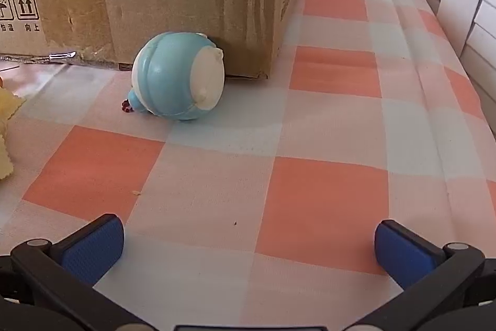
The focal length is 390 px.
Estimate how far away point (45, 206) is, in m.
0.158
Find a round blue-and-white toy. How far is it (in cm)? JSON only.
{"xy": [178, 70], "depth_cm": 18.0}
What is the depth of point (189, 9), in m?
0.202
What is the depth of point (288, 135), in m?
0.198
